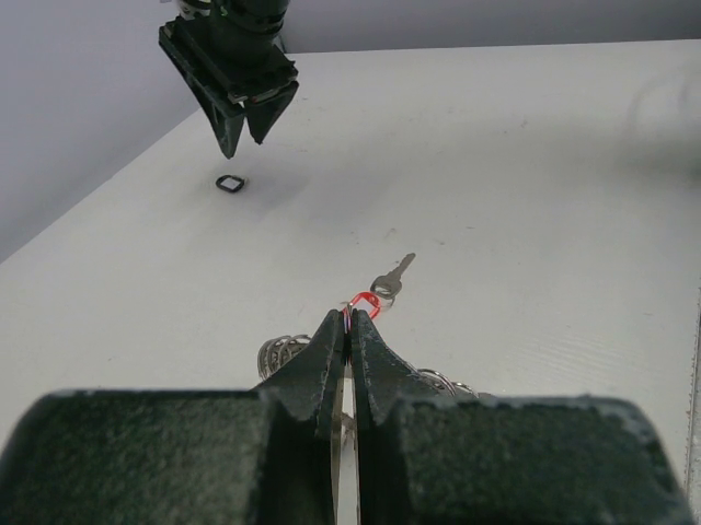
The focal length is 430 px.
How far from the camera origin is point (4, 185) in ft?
1.764

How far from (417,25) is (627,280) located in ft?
1.878

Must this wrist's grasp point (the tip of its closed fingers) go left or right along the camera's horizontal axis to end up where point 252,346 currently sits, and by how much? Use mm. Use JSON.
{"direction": "left", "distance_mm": 80}

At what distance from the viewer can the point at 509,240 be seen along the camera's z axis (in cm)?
36.2

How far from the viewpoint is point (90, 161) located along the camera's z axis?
61.7 centimetres

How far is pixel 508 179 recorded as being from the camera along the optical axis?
413mm

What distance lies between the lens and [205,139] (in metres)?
0.635

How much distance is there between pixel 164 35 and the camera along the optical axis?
0.370 meters

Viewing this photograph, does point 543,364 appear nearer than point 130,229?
Yes

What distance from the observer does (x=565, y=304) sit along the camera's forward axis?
0.307 meters

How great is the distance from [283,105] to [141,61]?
0.367 meters

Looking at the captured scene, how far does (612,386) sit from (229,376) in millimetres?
266

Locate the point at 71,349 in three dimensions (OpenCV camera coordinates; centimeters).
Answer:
(-26.0, 7.7, 39.6)

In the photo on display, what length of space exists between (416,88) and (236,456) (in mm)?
619

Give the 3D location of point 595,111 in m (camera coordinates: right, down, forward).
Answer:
(0.262, -0.167, 0.456)

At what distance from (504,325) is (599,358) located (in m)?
0.062

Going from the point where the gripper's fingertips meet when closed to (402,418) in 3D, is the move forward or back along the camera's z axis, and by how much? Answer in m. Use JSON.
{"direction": "back", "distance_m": 0.115}

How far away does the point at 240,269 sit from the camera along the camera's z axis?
41.6 cm

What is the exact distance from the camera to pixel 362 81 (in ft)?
2.112

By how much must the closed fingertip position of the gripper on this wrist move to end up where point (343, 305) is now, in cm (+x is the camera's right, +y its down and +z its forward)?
(-0.6, 1.4, 20.4)

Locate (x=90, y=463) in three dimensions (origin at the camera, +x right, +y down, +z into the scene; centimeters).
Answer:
(-1.9, 1.4, 3.1)

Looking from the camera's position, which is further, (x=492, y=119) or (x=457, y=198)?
(x=492, y=119)

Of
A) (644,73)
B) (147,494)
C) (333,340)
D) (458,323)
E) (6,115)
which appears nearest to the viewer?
(147,494)

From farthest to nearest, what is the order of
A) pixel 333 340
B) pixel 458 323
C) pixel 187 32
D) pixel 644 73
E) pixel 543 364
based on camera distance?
pixel 644 73 > pixel 187 32 > pixel 458 323 > pixel 543 364 > pixel 333 340

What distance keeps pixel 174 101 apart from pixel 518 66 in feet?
1.757

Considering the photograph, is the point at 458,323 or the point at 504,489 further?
the point at 458,323

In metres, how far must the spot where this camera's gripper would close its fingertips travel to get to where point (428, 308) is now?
0.194
